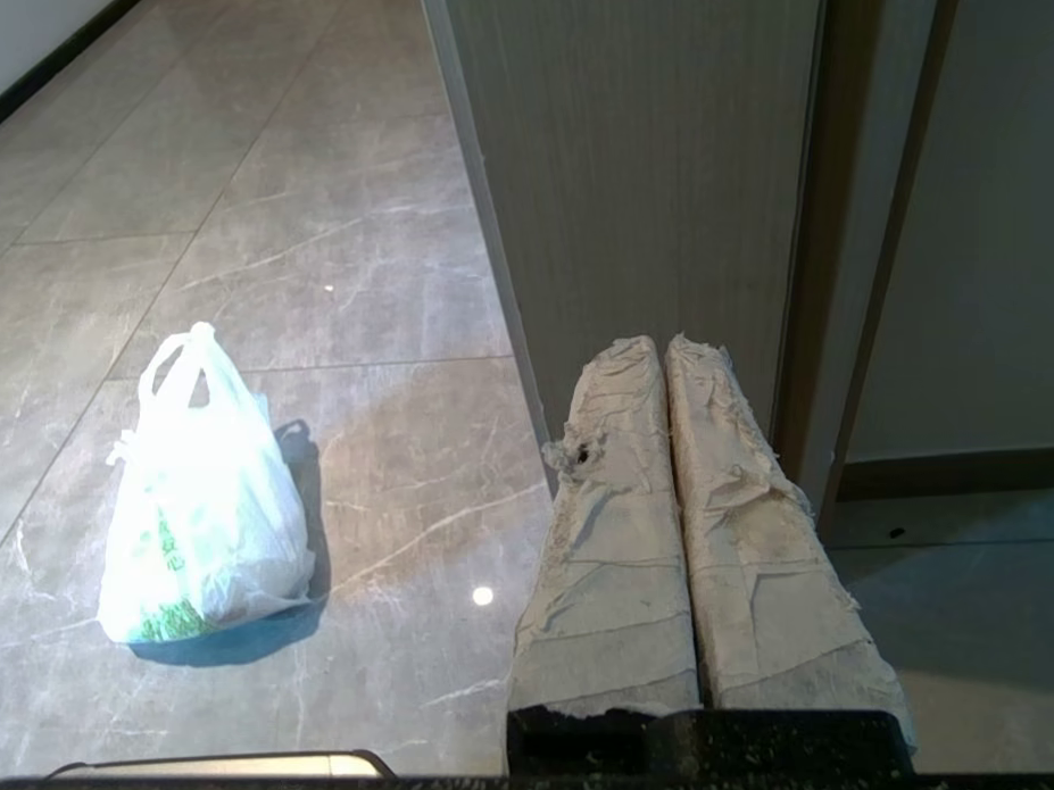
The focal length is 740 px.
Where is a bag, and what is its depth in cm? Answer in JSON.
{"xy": [198, 517], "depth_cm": 77.4}
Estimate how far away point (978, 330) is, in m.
0.72
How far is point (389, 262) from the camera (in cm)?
133.9
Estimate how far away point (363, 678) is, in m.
0.83
